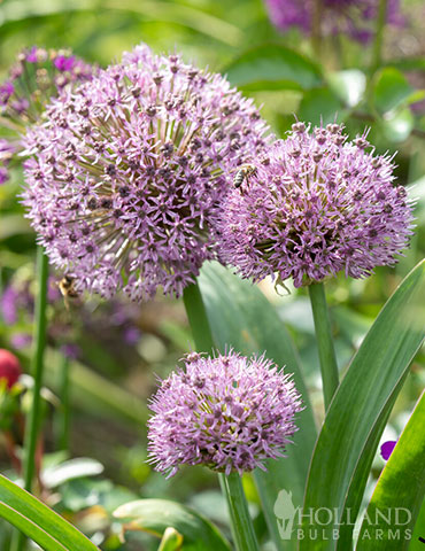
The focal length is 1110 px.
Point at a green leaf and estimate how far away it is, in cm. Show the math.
Pixel: (272, 70)
Endpoints: (225, 68), (319, 71)
Size in the image = sqrt((319 - 225)**2 + (71 - 68)**2) = 94 px
Real size ~ 6.5 cm
Distance from the camera = focal length * real size / size in the image = 1110 * 6.5 / 94 = 76.8 cm
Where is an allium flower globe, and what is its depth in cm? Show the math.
Pixel: (137, 173)
Endpoints: (77, 288), (201, 70)
Size in the image = sqrt((201 - 77)**2 + (288 - 70)**2) = 251 px
Real size ~ 12.1 cm
Distance from the camera = focal length * real size / size in the image = 1110 * 12.1 / 251 = 53.5 cm
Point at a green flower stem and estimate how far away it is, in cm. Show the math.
Pixel: (324, 341)
Endpoints: (316, 284), (326, 410)
Size in the image = sqrt((326 - 316)**2 + (410 - 284)**2) = 126 px
Real size ~ 5.7 cm
Distance from the camera = focal length * real size / size in the image = 1110 * 5.7 / 126 = 50.2 cm
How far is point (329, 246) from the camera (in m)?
0.49
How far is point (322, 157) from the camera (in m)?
0.49
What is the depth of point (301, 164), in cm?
48.8
